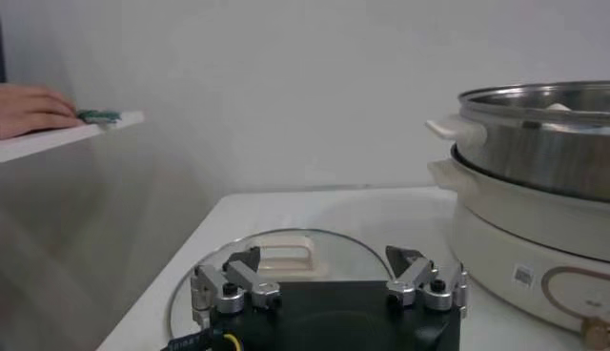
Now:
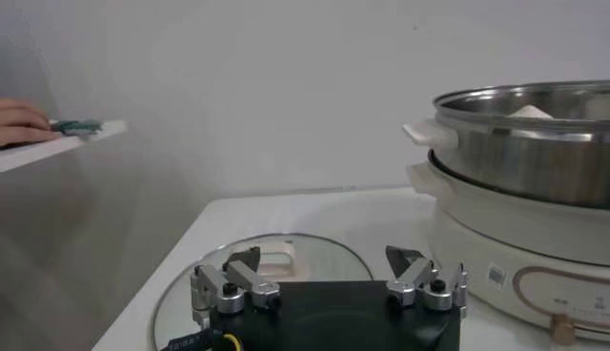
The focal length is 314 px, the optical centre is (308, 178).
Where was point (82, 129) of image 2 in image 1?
[102, 117]
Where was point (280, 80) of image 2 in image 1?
[298, 75]
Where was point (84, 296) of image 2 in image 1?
[95, 286]
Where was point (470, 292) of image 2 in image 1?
[493, 293]
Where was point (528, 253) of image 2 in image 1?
[558, 252]
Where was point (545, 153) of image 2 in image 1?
[582, 147]
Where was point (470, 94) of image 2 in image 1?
[497, 92]
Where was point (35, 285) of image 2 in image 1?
[49, 274]
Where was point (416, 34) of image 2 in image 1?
[438, 31]
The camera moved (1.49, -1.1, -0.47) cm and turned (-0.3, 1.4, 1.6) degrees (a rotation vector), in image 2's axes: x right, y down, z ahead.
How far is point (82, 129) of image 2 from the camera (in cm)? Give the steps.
In image 1: (102, 117)
Lens distortion: small
Without the rotation = (102, 117) rotated by (0.3, -1.4, -1.6) degrees = (89, 120)
Parallax in y = 120 − 129 = -9 px, too small to triangulate
Depth ≈ 49.7 cm
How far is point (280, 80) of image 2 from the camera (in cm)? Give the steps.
In image 1: (298, 75)
Lens distortion: small
Without the rotation = (298, 75) rotated by (0.3, -1.4, -1.6) degrees = (287, 73)
Parallax in x = 287 − 280 = 7 px, too small to triangulate
Depth ≈ 63.7 cm
